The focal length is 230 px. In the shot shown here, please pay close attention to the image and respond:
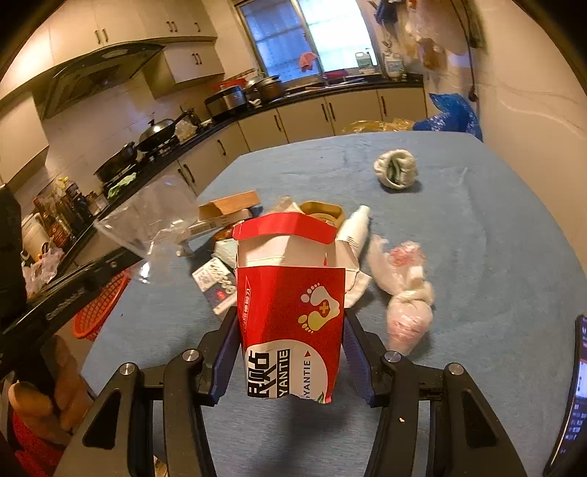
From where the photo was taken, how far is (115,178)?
95.4 centimetres

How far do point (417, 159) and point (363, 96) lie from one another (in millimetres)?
1244

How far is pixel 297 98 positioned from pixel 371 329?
1655 millimetres

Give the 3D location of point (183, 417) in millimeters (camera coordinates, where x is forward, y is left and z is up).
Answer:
(46, 30, -47)

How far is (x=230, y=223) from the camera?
11.76 inches

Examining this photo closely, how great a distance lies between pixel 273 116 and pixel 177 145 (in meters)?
0.742

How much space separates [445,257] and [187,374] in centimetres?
23.7

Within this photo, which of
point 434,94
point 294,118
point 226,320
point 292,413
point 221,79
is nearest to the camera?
point 226,320

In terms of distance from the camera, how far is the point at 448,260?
0.187 m

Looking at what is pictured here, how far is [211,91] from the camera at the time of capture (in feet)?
6.001

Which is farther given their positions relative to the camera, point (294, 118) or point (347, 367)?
point (294, 118)

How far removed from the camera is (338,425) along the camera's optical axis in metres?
0.120

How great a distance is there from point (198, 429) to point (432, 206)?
1.041ft

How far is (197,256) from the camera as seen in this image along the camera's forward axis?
12.47 inches

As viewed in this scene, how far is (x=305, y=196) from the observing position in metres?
0.351

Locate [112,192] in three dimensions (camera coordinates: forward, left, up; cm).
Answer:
(81.1, 85.6, 29.3)

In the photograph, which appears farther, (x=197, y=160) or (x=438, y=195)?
(x=197, y=160)

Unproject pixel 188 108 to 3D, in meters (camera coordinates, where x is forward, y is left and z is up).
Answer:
(1.666, 0.966, 1.378)

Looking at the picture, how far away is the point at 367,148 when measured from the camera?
1.409ft

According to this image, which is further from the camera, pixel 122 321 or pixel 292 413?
pixel 122 321

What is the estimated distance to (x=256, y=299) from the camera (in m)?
0.093

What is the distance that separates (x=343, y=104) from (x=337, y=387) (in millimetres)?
1630

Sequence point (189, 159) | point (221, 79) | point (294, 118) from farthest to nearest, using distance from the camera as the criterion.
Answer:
point (221, 79)
point (294, 118)
point (189, 159)
